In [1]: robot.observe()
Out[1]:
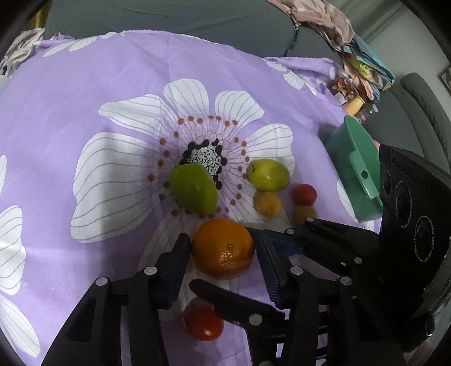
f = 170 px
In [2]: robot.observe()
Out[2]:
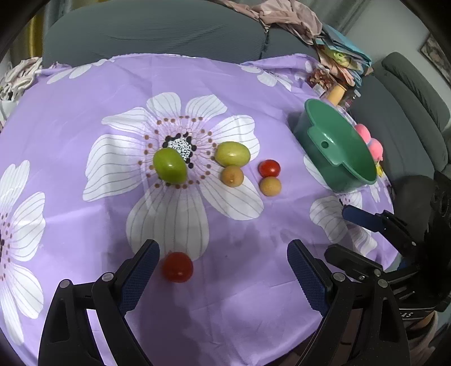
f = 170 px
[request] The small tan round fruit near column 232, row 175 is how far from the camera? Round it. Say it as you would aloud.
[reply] twenty centimetres
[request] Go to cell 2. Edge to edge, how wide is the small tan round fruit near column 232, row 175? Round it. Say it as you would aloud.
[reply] three centimetres
